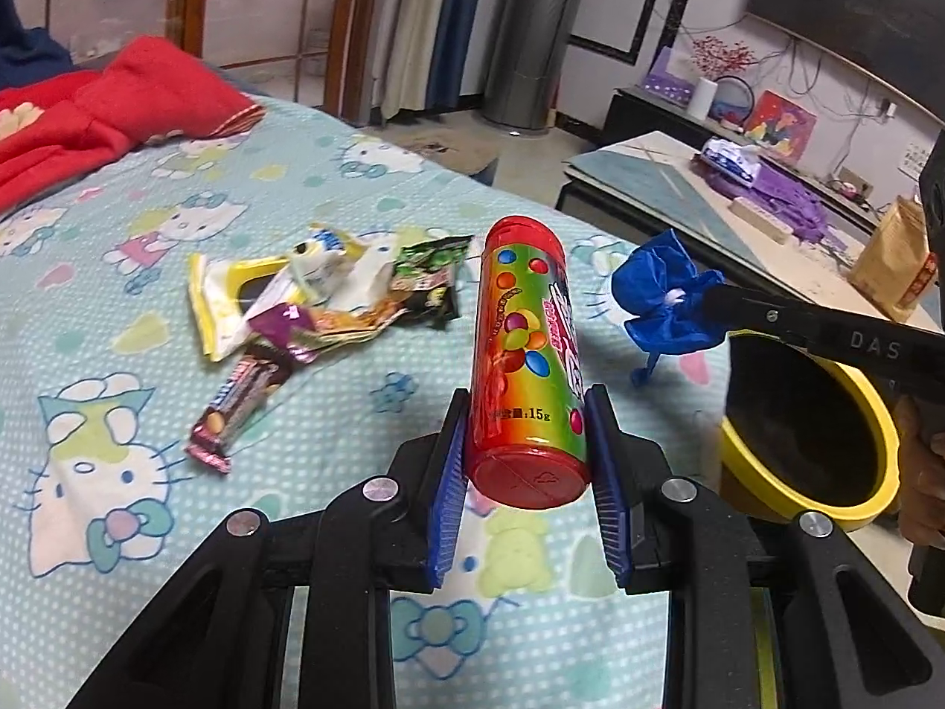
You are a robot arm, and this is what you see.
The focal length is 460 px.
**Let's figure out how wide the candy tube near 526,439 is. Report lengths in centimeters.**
roughly 2.7 cm

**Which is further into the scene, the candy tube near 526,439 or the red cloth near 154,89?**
That would be the red cloth.

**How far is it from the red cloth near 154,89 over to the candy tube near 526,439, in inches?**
My estimate is 20.3 in.

